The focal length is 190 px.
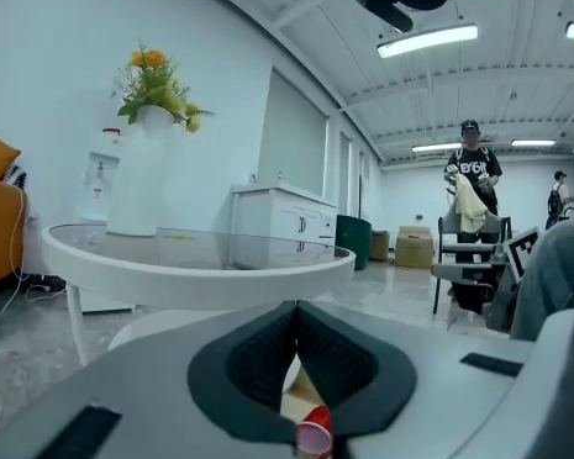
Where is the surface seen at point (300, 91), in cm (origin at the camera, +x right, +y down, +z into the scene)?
(19.2, -206.8, 236.3)

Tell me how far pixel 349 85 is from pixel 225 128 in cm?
249.9

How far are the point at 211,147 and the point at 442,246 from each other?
1823mm

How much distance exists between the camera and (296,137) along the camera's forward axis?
2.35 metres

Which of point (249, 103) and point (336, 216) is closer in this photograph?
point (249, 103)

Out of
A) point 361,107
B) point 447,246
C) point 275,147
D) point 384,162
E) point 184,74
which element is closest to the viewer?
point 447,246

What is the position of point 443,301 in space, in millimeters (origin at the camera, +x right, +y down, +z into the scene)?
(1175, 582, 1130)

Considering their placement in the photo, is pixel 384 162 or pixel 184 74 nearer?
pixel 184 74

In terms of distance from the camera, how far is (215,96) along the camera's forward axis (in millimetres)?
1288

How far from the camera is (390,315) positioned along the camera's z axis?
3.344ft

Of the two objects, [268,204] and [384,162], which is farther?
[384,162]

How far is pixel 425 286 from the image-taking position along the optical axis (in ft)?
5.04

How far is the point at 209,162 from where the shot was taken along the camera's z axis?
1.34 metres

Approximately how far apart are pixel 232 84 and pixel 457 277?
78.02 inches

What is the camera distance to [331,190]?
9.745 ft

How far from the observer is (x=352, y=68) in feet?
6.94

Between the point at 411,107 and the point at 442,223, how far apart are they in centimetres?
310.8

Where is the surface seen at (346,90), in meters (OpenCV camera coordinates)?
(1.032, -2.419, 2.648)

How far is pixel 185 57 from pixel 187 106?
4.680 feet

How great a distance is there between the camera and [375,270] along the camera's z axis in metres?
2.33

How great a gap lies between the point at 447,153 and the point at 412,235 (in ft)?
9.88

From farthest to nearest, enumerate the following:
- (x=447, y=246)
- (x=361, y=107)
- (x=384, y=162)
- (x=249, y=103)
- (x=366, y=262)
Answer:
(x=384, y=162) > (x=361, y=107) > (x=366, y=262) > (x=249, y=103) > (x=447, y=246)

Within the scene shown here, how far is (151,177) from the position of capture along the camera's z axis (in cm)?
27.9
